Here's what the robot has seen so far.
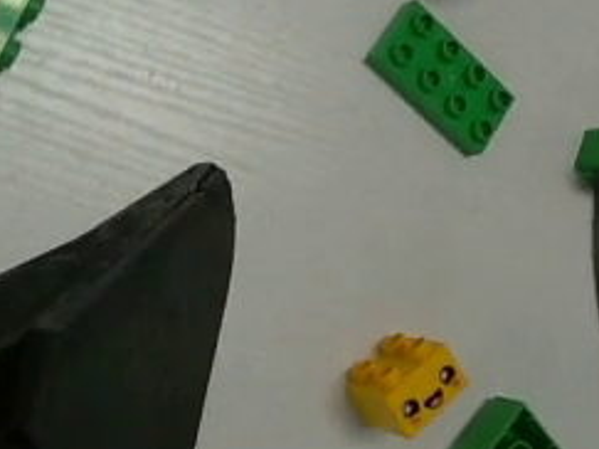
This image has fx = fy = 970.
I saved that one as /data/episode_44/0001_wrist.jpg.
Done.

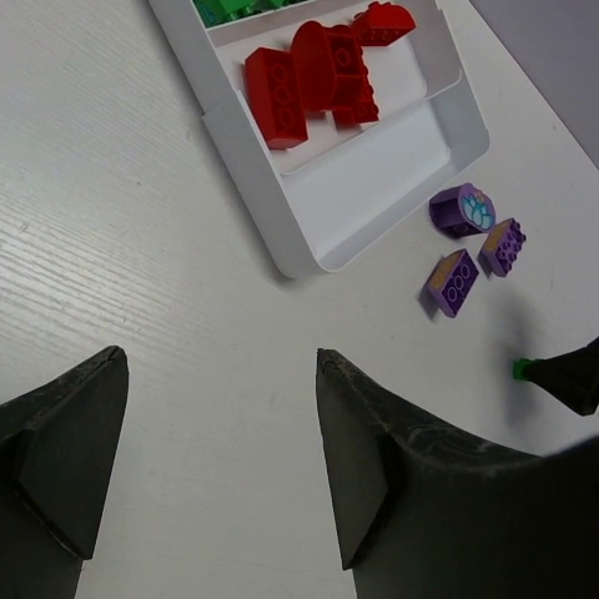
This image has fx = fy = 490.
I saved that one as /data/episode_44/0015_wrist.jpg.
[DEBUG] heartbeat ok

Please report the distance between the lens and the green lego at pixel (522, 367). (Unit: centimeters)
roughly 53.4 cm

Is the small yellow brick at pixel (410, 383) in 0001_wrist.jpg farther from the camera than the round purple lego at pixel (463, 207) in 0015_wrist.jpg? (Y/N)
N

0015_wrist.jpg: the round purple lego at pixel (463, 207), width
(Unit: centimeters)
roughly 6.2 cm

